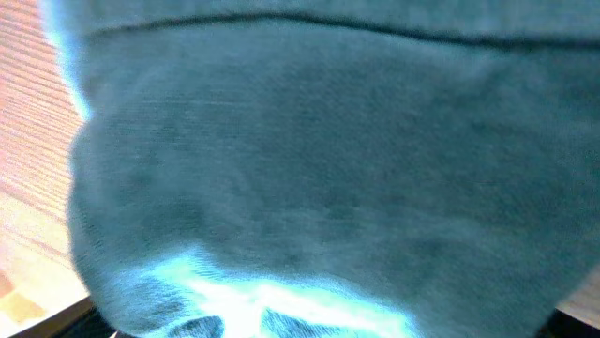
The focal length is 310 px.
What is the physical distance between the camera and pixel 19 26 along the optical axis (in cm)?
12.3

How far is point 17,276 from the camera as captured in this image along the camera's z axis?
38.3 cm

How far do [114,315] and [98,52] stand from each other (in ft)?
0.282

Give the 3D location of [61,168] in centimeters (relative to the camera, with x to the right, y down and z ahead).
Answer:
(-13.9, -0.1, 17.4)

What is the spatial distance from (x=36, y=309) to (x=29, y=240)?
298 mm

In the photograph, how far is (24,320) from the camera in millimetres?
466

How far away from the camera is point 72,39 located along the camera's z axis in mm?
108

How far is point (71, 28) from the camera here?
0.349ft

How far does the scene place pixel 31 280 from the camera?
0.358m

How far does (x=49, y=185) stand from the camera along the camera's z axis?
0.193 m

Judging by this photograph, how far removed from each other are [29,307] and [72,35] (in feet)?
1.815

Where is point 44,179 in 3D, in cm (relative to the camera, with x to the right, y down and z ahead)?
(-16.4, 0.7, 19.1)

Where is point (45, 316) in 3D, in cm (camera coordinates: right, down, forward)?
(-41.2, 23.6, 48.4)

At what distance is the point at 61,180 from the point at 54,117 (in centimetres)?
5.3

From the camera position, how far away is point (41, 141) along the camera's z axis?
0.166 m

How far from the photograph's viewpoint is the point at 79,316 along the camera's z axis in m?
0.065
